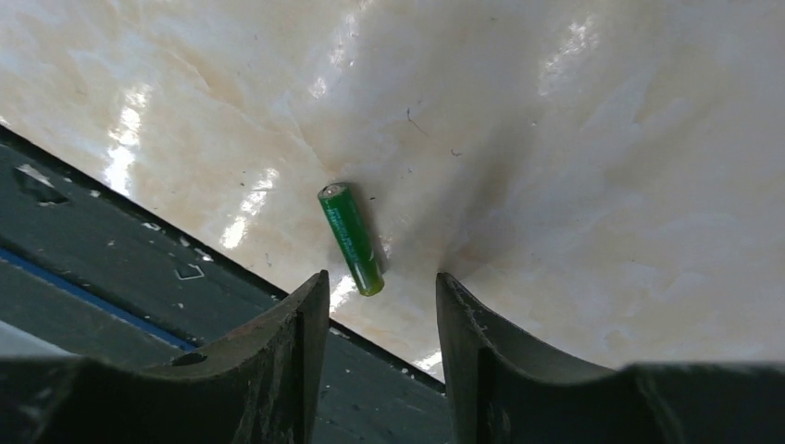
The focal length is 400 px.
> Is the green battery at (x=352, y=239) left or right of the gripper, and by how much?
Left by 1.0 centimetres.
